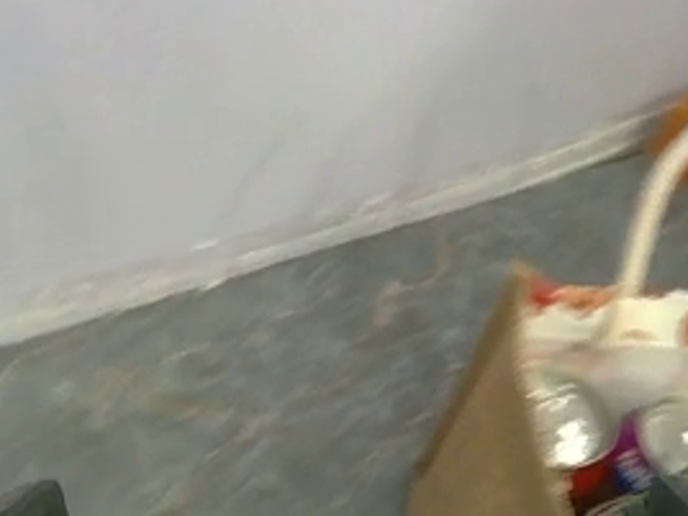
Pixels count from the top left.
A string stretched from the point at x=363, y=227 to the point at x=258, y=296 would measure 8.7 cm.
The point at x=609, y=427 and the point at x=378, y=342 sit about 18.3 cm from each other.
Of the point at x=378, y=342 and the point at x=648, y=442, the more remote from the camera is the point at x=378, y=342.
The camera is separated from the point at x=258, y=296 by 58.1 cm.
The range from the camera to the point at x=602, y=401 is 42.8 cm.
The range from the camera to the point at x=363, y=227 is 62.7 cm.
Looking at the point at x=609, y=427 and the point at x=673, y=204, what sits nearer the lens is the point at x=609, y=427.
